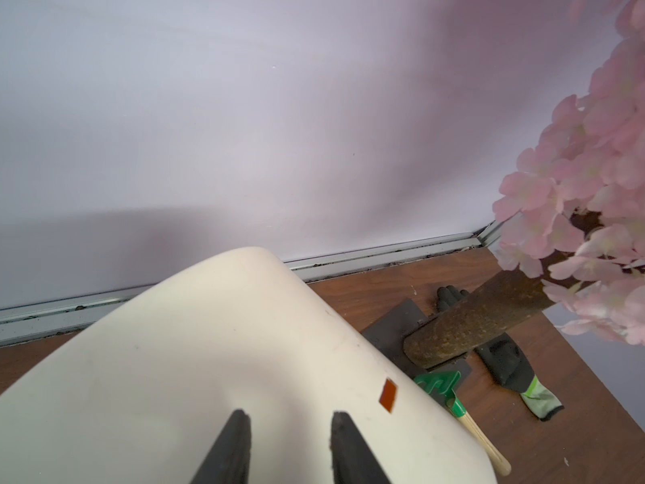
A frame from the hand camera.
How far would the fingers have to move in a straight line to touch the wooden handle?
~17.1 inches
